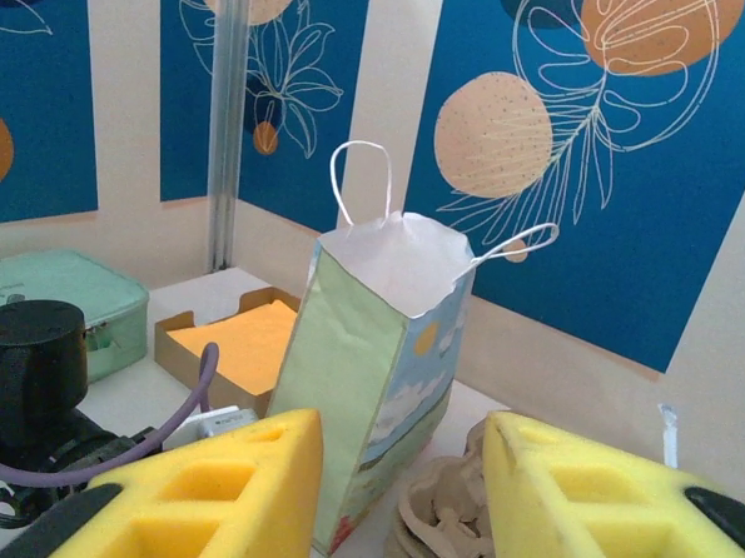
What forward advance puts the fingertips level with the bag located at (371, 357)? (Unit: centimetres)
22.9 cm

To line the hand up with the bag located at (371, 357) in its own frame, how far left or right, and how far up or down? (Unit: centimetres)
2.4 cm left / 16.2 cm down

